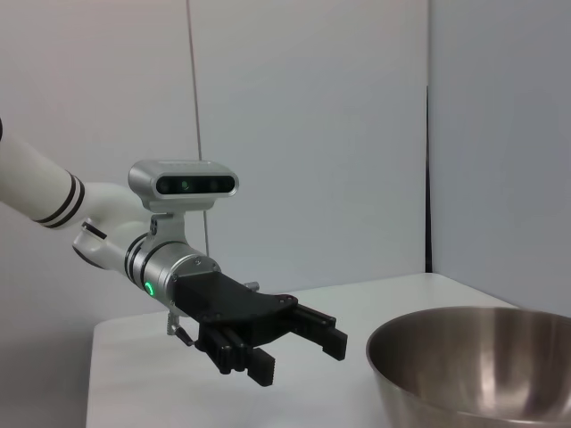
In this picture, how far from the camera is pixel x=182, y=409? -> Approx. 55.4 centimetres
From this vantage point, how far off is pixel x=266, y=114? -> Approx. 86.4 centimetres
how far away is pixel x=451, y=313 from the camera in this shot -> Approx. 50.8 centimetres
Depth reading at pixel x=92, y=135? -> Approx. 78.4 centimetres
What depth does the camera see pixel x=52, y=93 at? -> Approx. 75.7 centimetres
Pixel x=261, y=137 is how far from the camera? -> Approx. 86.8 centimetres
